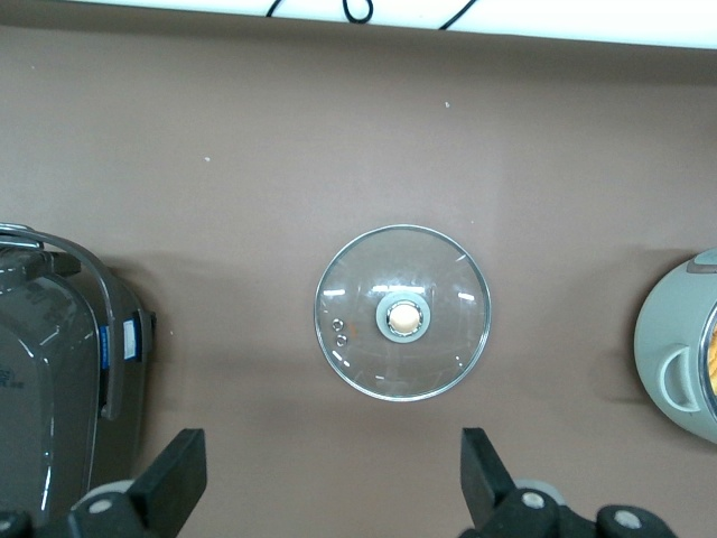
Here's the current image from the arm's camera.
Right now, the lid located at [401, 308] is 0.412 meters from the gripper tips.
